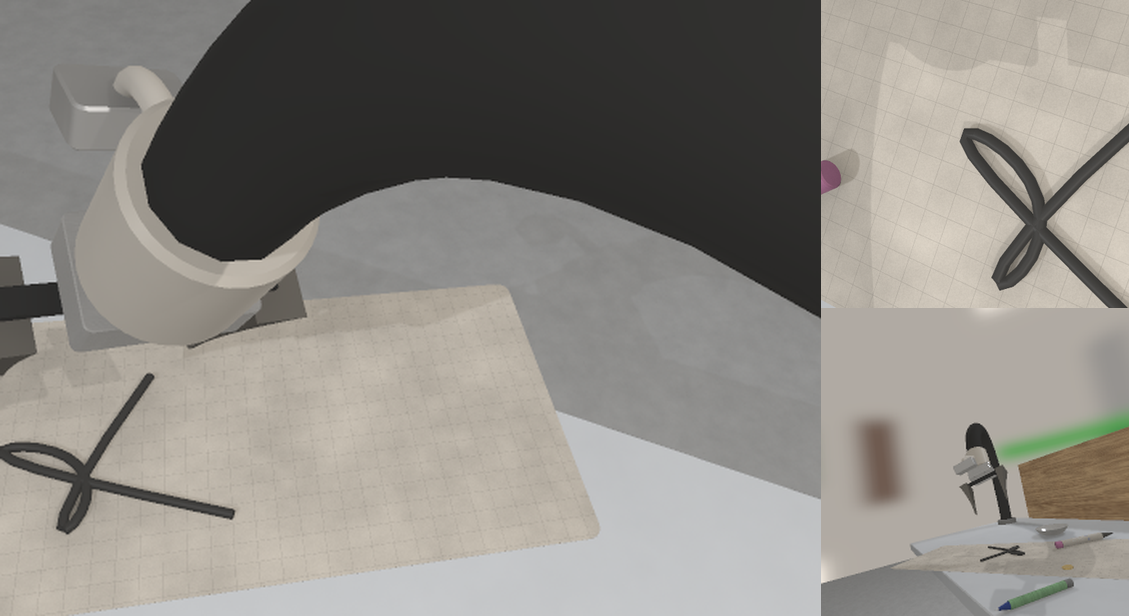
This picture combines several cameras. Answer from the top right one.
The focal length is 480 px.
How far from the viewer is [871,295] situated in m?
0.269

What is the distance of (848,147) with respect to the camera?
11.00 inches

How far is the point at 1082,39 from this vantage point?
22.8cm

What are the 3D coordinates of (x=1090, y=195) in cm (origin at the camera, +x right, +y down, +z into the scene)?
(5.4, 1.9, 22.2)

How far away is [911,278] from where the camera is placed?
0.259 m

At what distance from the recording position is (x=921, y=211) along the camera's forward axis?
259 mm

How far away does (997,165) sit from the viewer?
0.796 ft

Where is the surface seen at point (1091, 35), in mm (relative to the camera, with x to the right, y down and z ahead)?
(55, -56, 226)

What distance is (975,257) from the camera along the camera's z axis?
24.5cm

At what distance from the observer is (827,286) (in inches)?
11.05

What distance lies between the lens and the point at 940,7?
0.854 ft
